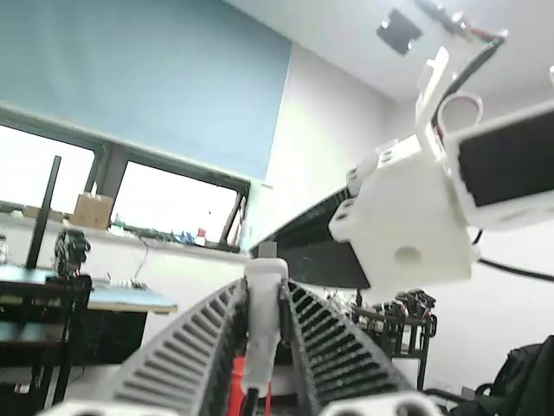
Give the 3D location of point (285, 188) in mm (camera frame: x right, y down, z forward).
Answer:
(106, -96, 2481)

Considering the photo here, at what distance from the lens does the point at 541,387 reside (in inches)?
51.96

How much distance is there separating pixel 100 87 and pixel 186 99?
1.366ft

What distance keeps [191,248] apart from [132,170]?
519 mm

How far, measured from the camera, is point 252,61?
226.4 cm

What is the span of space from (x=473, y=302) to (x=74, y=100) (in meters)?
2.477

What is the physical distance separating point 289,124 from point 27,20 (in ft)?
4.724

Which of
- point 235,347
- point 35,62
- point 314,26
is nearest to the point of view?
point 235,347

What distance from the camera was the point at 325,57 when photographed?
8.553 ft

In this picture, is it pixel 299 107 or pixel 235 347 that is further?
pixel 299 107

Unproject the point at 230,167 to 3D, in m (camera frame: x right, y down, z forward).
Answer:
(-0.214, -0.204, 2.222)

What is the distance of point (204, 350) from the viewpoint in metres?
0.090

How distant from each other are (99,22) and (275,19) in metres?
0.993

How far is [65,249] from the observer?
111.1cm

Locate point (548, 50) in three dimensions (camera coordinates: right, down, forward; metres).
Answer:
(1.482, -0.809, 2.072)

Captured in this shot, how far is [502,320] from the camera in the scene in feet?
7.539

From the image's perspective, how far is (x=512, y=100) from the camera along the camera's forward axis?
8.409 ft

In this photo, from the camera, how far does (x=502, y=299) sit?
2.325m

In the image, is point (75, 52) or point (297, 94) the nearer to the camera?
point (75, 52)

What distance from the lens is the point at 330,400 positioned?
0.079 meters

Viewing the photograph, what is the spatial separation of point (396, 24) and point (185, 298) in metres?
1.860

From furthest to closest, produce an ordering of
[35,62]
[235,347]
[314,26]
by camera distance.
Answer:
1. [314,26]
2. [35,62]
3. [235,347]
